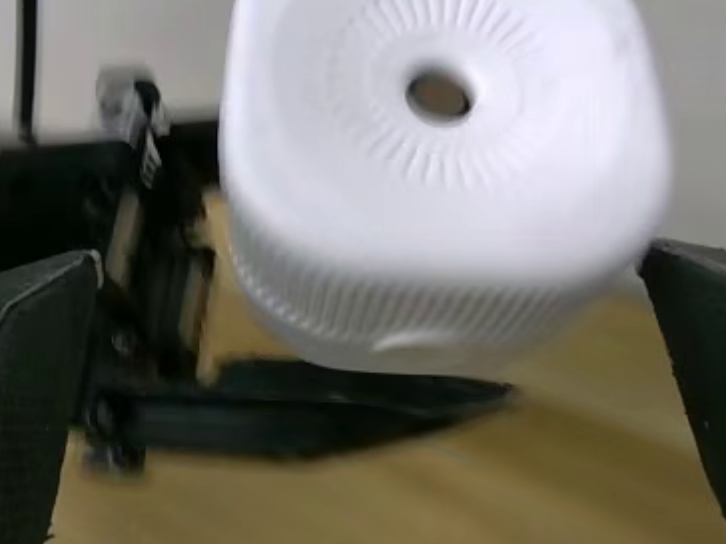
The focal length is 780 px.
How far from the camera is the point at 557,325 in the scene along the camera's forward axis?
97 millimetres

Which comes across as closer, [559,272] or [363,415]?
[559,272]

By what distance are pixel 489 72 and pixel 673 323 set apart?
0.038 metres

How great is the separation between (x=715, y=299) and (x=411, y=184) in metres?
0.036

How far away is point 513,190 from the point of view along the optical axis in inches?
3.45

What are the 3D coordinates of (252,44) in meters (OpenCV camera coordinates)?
(-0.014, -0.028, 0.092)

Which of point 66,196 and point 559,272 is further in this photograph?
point 66,196

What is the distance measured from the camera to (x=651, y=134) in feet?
0.299

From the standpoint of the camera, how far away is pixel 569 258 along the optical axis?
0.281 ft

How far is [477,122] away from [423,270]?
0.021 metres

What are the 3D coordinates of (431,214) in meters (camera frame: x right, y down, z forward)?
(0.007, -0.006, 0.086)

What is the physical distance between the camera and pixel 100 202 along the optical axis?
0.144m

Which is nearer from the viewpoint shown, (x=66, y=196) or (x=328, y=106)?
(x=328, y=106)

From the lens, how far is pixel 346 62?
0.093 meters

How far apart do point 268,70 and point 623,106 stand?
4.2 centimetres

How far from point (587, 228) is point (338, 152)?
1.13 inches

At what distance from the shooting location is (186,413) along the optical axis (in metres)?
0.138

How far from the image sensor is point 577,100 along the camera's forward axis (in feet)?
0.307

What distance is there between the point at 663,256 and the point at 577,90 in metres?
0.023

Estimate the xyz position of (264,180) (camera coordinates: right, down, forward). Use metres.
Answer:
(-0.011, -0.010, 0.085)

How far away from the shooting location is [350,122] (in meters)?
0.090
